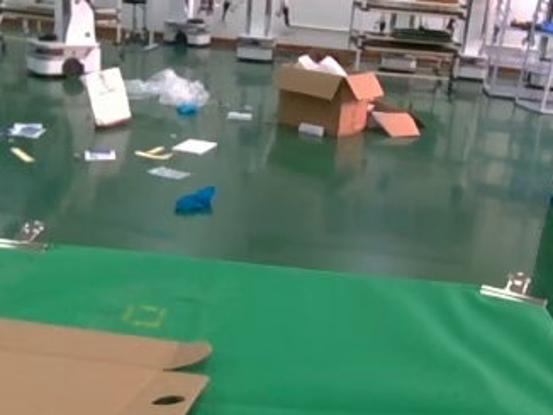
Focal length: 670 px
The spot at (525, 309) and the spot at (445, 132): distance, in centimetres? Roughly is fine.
405 centimetres
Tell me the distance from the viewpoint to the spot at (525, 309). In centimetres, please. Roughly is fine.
75 centimetres
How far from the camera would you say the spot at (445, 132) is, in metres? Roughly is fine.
4.64 metres
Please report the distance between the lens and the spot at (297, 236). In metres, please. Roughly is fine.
2.84 metres
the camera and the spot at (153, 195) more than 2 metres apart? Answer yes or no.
yes
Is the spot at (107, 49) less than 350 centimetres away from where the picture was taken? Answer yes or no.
no
